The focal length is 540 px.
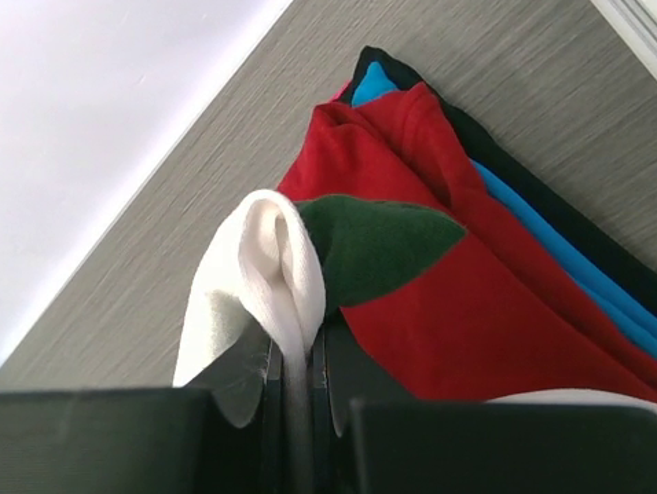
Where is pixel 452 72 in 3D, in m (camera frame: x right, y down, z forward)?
(0.078, -0.110, 0.339)

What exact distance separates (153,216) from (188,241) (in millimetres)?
63

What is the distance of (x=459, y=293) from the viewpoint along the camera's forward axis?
0.772 feet

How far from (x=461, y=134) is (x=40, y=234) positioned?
18.84 inches

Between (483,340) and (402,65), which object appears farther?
(402,65)

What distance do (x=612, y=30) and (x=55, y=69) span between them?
370mm

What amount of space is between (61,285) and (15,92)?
0.331 meters

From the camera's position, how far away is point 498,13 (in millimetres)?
320

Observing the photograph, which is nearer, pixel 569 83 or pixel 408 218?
pixel 408 218

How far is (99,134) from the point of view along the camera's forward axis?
0.473 m

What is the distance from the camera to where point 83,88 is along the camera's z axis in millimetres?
420

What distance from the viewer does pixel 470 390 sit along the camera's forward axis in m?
0.230

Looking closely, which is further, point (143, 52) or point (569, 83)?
point (143, 52)

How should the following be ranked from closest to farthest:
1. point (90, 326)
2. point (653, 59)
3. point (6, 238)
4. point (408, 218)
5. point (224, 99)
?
point (408, 218), point (653, 59), point (224, 99), point (6, 238), point (90, 326)

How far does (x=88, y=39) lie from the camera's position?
383 millimetres

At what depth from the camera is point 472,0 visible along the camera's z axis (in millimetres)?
329

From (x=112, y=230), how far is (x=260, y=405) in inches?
22.26

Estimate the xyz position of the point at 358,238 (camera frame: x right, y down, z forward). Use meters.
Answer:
(0.007, -0.002, 0.125)

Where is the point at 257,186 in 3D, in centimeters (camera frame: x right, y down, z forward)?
(-5.9, -5.0, 44.7)

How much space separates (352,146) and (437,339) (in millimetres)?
98

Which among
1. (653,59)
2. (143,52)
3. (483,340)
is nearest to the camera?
(483,340)

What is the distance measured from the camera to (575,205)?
29.8 centimetres

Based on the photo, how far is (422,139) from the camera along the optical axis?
24.5cm
